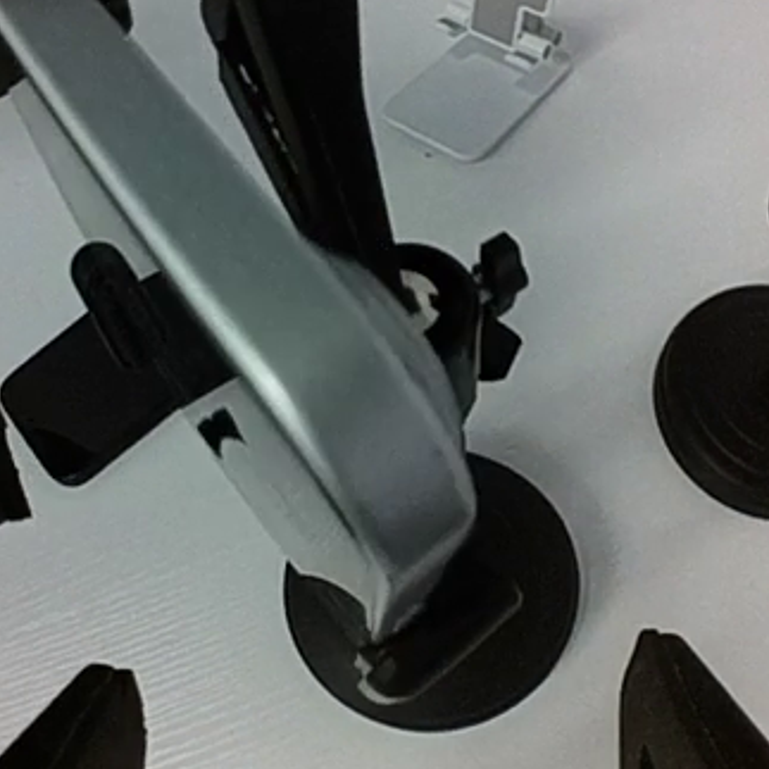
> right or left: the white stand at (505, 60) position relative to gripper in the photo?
right
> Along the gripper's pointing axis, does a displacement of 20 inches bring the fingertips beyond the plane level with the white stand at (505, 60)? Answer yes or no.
yes
